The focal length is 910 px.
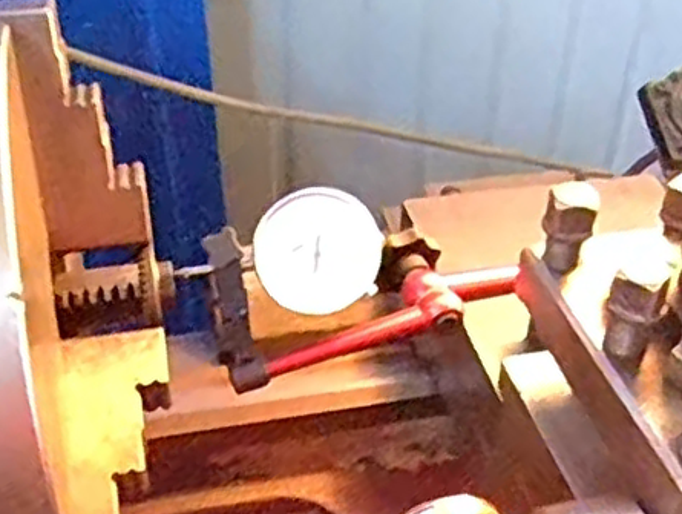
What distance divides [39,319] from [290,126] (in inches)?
19.02

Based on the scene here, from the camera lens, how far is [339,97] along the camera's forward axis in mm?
1299

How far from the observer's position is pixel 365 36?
1.245 metres

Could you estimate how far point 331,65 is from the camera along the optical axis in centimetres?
126.7

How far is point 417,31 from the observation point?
123.8 centimetres

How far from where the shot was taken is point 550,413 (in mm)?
386

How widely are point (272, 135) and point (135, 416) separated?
18.79 inches

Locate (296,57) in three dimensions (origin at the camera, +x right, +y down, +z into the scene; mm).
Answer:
(-61, -272, 1255)

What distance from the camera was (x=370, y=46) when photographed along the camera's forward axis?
49.38 inches

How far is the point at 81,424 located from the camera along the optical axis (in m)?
0.351

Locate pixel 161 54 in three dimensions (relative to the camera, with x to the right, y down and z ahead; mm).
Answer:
(-193, -217, 988)

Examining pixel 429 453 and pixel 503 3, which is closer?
pixel 429 453

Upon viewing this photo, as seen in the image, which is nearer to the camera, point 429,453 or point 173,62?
point 429,453

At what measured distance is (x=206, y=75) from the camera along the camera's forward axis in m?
1.031

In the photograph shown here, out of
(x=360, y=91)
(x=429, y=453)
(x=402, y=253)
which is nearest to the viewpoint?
(x=402, y=253)

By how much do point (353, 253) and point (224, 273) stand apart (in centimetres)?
5.8

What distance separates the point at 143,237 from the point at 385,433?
32.3 centimetres

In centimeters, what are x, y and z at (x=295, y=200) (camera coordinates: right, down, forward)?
(-2.0, -2.5, 40.2)

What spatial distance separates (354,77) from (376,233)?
2.978 ft

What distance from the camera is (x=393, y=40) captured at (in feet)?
4.092

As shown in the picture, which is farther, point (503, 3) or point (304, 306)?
point (503, 3)

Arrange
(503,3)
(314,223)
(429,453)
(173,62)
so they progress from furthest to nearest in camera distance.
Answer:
(503,3), (173,62), (429,453), (314,223)

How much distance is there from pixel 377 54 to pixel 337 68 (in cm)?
5.8
